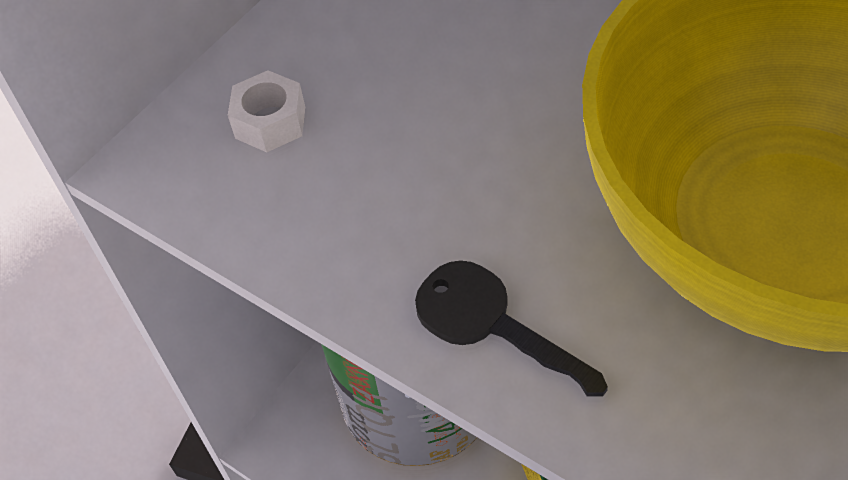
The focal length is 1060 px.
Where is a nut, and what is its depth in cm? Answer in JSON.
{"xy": [263, 98], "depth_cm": 30.4}
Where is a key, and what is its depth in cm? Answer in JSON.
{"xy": [486, 315], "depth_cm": 25.7}
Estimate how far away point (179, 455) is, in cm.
64.4
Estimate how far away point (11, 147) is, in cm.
82.6
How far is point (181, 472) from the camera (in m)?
0.65
